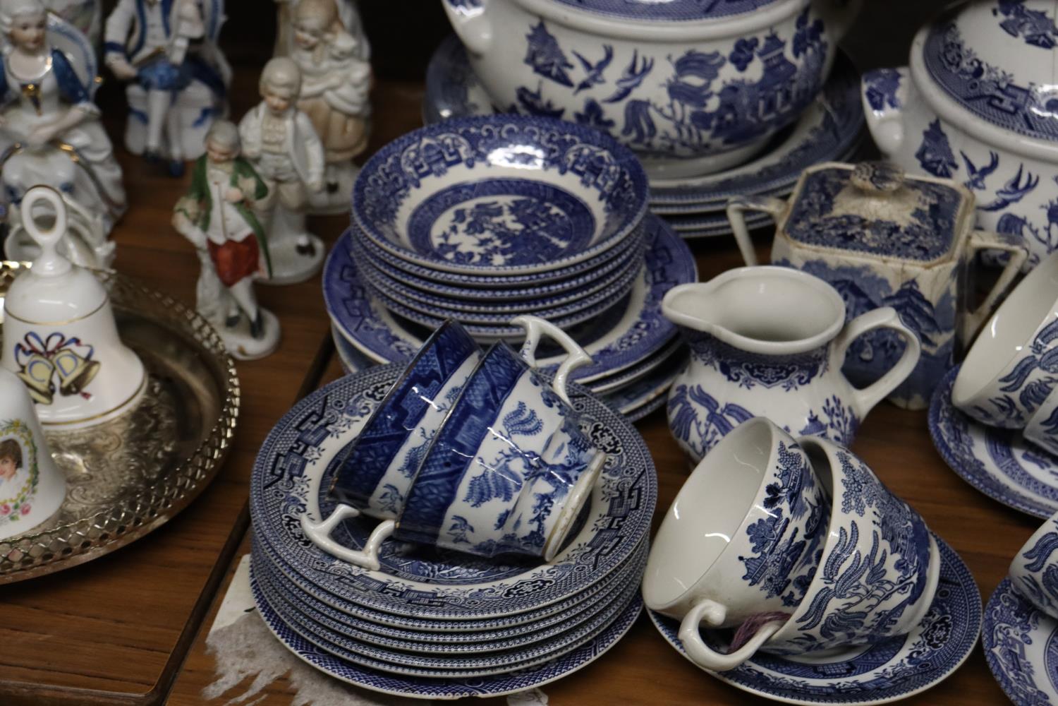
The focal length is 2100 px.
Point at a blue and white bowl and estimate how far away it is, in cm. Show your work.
Location: (501, 196)
Endpoints: (353, 200), (647, 192)
Size in pixels = sqrt((647 - 353)**2 + (200 - 192)**2) = 294 px
Real size ~ 15.3 cm
Depth = focal length * real size / size in pixels = 2100 * 15.3 / 294 = 109.3 cm
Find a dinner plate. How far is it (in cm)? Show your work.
Location: (453, 572)
Endpoints: (250, 495), (643, 536)
Size in pixels = sqrt((643 - 250)**2 + (536 - 495)**2) = 395 px
Real size ~ 17.4 cm
Depth = focal length * real size / size in pixels = 2100 * 17.4 / 395 = 92.5 cm
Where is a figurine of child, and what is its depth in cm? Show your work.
Location: (230, 243)
Endpoints: (213, 125), (245, 358)
Size in pixels = sqrt((245 - 213)**2 + (358 - 125)**2) = 235 px
Real size ~ 11.7 cm
Depth = focal length * real size / size in pixels = 2100 * 11.7 / 235 = 104.6 cm
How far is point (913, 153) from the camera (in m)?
1.083
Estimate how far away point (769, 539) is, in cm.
88.6
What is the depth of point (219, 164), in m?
1.035
